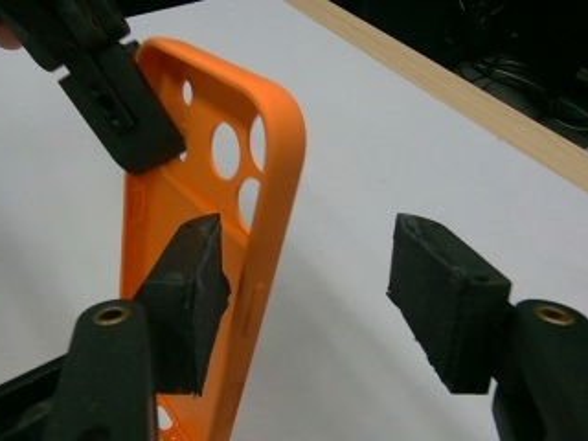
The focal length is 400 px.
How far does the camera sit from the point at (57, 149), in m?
0.328
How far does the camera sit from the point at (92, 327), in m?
0.061
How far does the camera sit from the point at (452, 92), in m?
0.485
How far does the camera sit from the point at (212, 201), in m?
0.128
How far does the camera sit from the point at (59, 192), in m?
0.300
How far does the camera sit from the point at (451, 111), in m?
0.423
